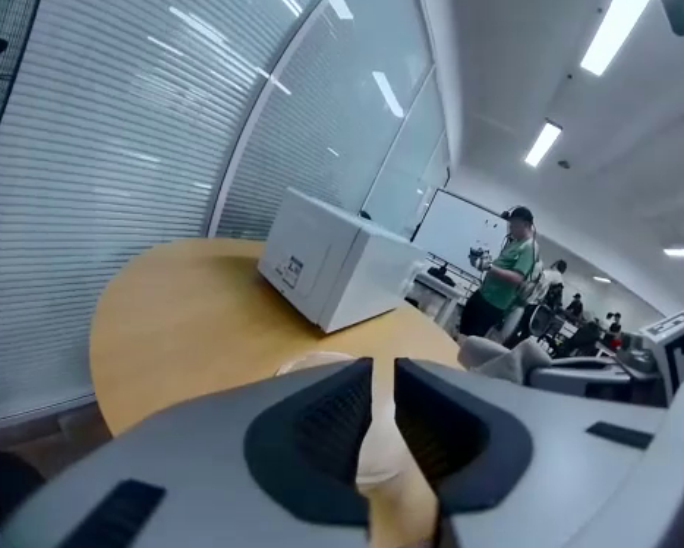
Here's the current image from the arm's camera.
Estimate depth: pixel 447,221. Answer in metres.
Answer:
~2.658 m
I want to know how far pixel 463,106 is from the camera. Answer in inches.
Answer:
~85.0 in
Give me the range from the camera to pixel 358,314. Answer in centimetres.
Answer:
~55.9 cm
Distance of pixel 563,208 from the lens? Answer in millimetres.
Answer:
~2660 mm
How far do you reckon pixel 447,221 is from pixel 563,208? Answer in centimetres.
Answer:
~255.1 cm
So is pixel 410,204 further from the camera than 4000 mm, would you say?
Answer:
no
